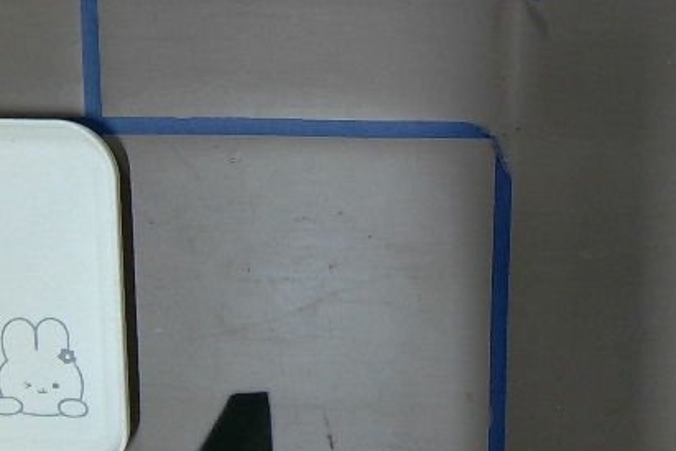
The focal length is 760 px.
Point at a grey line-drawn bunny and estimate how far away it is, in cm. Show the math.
Position in the image: (40, 376)
Opposite edges: (40, 414), (42, 319)
Apparent span = √((42 - 40)² + (414 - 319)²) = 95 px
Actual span ≈ 6.2 cm
Depth = focal length × actual span / apparent span = 760 × 6.2 / 95 = 49.6 cm
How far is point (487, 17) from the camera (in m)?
0.436
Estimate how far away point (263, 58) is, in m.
0.442
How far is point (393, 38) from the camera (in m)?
0.439
